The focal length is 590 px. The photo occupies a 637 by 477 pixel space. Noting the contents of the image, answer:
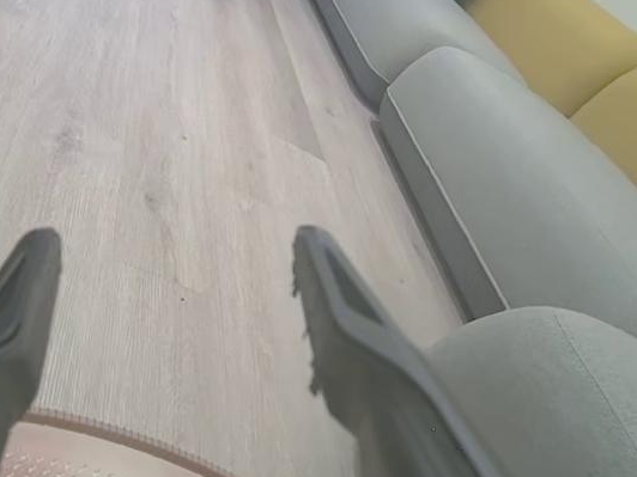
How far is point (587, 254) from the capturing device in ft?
4.00

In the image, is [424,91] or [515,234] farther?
[424,91]

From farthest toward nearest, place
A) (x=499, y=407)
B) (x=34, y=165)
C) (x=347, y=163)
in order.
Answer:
(x=347, y=163) > (x=34, y=165) > (x=499, y=407)

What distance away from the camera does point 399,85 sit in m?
1.88

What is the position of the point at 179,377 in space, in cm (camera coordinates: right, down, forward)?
(-18.1, 18.0, 75.8)

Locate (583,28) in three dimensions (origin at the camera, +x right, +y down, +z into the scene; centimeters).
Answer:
(91.9, -74.6, 220.0)

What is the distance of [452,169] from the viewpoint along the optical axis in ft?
5.19

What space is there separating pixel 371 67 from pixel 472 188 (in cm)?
71.4

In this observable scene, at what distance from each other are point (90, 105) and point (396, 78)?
47.67 inches

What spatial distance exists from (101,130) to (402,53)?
1241 mm

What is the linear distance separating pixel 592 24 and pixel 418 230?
3.837ft

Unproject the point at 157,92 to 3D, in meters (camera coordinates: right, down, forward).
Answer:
(-0.345, -0.315, 1.205)

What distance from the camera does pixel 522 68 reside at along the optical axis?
7.645 ft

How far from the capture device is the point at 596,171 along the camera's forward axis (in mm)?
1549

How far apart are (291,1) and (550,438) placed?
2.19 m

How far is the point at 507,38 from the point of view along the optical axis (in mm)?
2448

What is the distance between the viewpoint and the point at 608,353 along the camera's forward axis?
0.73 m

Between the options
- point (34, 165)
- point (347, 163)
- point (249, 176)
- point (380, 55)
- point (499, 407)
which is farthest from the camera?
point (380, 55)

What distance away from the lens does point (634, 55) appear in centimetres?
209.5

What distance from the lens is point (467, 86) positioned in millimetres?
1665

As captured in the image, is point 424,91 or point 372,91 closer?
point 424,91

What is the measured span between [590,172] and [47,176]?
4.101 feet

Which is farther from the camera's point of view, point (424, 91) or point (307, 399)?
point (424, 91)
